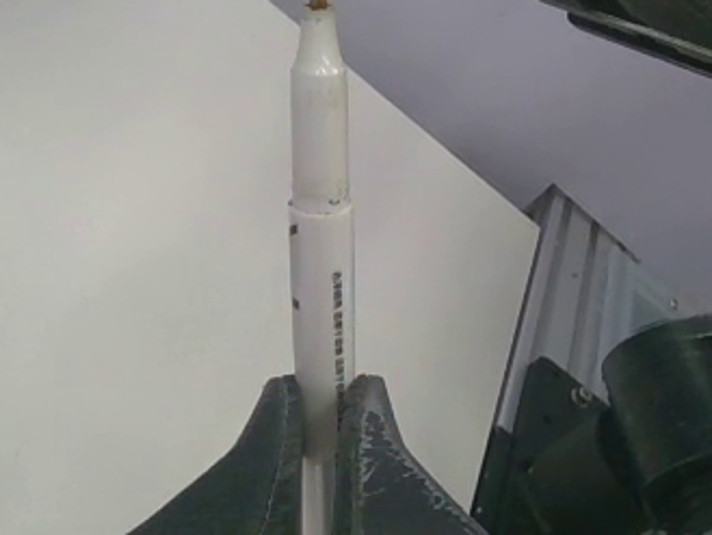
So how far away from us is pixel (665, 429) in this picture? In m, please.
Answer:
About 0.367 m
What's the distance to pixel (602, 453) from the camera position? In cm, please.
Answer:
About 41.1 cm
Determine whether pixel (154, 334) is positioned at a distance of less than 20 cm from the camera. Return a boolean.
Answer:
False
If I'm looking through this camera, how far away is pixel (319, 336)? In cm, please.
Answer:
About 13.5 cm
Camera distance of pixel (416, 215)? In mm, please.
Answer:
About 561 mm
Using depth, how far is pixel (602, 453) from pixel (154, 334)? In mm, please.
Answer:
About 222 mm
